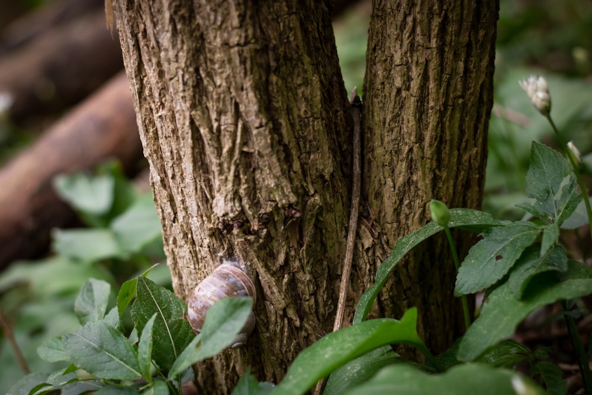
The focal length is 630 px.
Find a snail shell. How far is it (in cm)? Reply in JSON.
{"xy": [219, 291], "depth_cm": 29.3}
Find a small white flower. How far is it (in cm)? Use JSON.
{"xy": [537, 93], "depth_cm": 29.6}
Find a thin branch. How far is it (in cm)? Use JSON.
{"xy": [353, 214], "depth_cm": 32.6}
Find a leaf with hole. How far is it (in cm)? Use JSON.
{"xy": [494, 256], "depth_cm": 28.1}
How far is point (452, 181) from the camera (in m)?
0.323
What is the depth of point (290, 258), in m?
0.311
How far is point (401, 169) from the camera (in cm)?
31.8
